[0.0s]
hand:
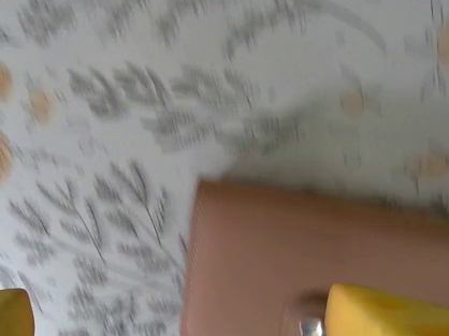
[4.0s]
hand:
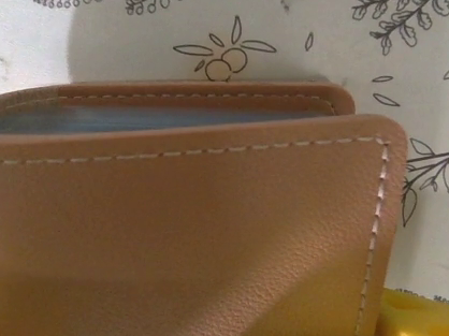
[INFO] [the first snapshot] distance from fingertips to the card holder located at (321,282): 0.088 meters
